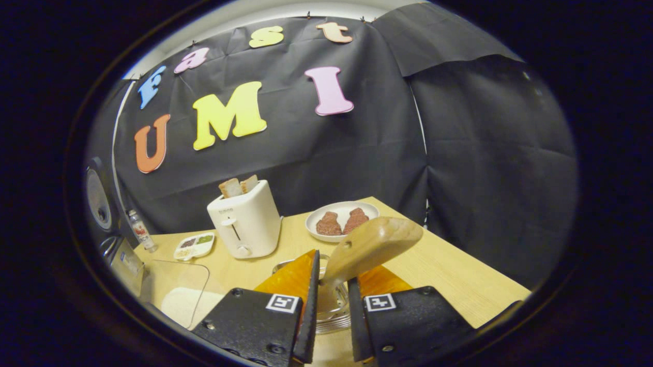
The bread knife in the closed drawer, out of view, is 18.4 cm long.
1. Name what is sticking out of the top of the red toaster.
The toaster is white; bread sticks out.
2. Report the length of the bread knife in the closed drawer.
The bread knife in the drawer is 18.4 cm long.
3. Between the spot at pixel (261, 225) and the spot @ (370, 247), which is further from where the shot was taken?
The spot at pixel (261, 225)
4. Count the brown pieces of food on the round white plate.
There are two brown pieces of food on the plate.
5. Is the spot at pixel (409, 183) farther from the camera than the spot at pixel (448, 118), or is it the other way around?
The spot at pixel (409, 183)
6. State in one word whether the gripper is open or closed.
Open
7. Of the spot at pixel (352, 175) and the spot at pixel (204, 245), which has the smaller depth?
The spot at pixel (204, 245)
